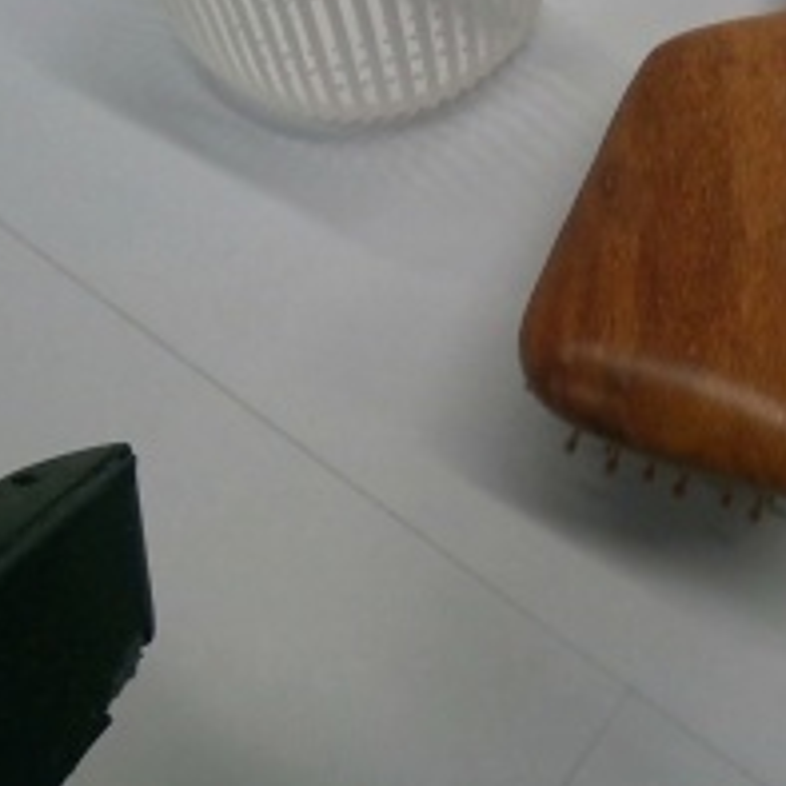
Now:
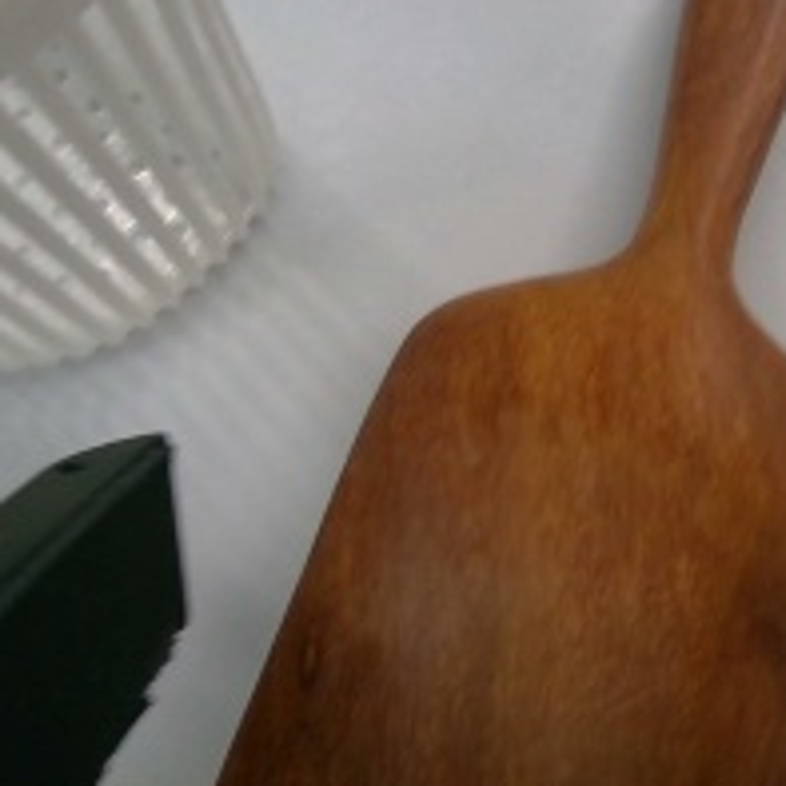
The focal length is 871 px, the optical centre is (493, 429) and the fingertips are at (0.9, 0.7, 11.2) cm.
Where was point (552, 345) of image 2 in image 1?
[750, 38]
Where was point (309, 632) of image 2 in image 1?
[606, 174]
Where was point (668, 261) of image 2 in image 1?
out of view
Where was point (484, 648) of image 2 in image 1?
[723, 167]
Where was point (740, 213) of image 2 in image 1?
out of view
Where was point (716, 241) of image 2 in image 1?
out of view
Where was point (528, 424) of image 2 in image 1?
[739, 71]
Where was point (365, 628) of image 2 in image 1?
[643, 165]
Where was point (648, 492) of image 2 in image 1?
out of view
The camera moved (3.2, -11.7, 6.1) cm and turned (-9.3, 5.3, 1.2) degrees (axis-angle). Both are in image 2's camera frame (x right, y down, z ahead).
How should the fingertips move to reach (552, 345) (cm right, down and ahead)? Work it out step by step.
Match in image 1: (750, 38)
Lens distortion: small
Without the rotation = (750, 38) rotated by (9.3, -5.3, -1.2) degrees = (674, -140)
Parallax in y = -140 - 345 = -485 px
Pixels from centre = -140 - 429 = -569 px
Depth = (focal length * move down - pixels from centre * move ahead) / parallax = (871 * (-11.7) - (-569) * 6.1) / (-485) = (-10190.7 - (-3470.9)) / (-485) = -6719.8 / (-485) = 13.9 cm
Right of the camera = (x - centre x) * depth / focal length = (552 - 493) * 13.9 / 871 = 0.9 cm
Down from the camera = (y - centre y) * depth / focal length = (345 - 429) * 13.9 / 871 = -1.3 cm
Offset = (right, down, depth) - fingertips = (0.9, -1.3, 13.9) - (0.9, 0.7, 11.2) = (0.0, -2.0, 2.7) cm
Between the fingers? no
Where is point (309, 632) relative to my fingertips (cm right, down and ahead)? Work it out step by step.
Match in image 1: (606, 174)
Lens distortion: small
Without the rotation = (606, 174) rotated by (9.3, -5.3, -1.2) degrees = (522, 12)
Parallax in y = 12 - 632 = -620 px
Pixels from centre = 12 - 429 = -417 px
Depth = (focal length * move down - pixels from centre * move ahead) / parallax = (871 * (-11.7) - (-417) * 6.1) / (-620) = (-10190.7 - (-2543.7)) / (-620) = -7647 / (-620) = 12.3 cm
Right of the camera = (x - centre x) * depth / focal length = (309 - 493) * 12.3 / 871 = -2.6 cm
Down from the camera = (y - centre y) * depth / focal length = (632 - 429) * 12.3 / 871 = 2.9 cm
Offset = (right, down, depth) - fingertips = (-2.6, 2.9, 12.3) - (0.9, 0.7, 11.2) = (-3.5, 2.2, 1.1) cm
Between the fingers? no
